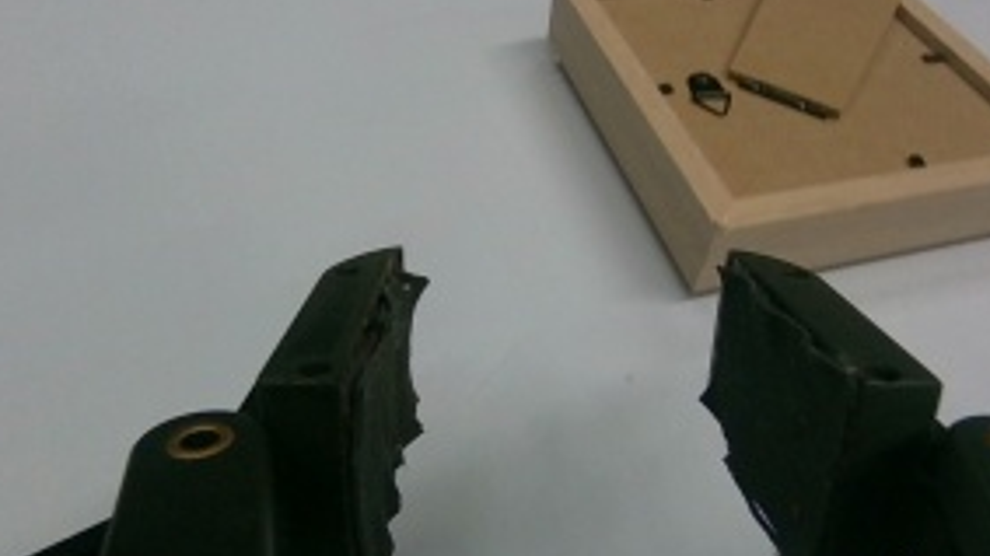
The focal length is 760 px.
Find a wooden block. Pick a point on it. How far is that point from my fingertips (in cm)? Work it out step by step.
Where the fingertips would meet: at (558, 337), depth ≈ 11.4 cm
Wooden block: at (823, 15), depth ≈ 24.4 cm
Ahead = object depth - fingertip depth = 24.4 - 11.4 = 13.0 cm
Right of the fingertips ≈ 9.7 cm
Down from the fingertips ≈ -9.5 cm
Straight-line distance = √(ahead² + right² + down²) = √(13.0² + 9.7² + (-9.5)²) = 18.8 cm
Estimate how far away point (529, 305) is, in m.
0.20
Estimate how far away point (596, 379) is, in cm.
18.9
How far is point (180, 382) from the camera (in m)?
0.18
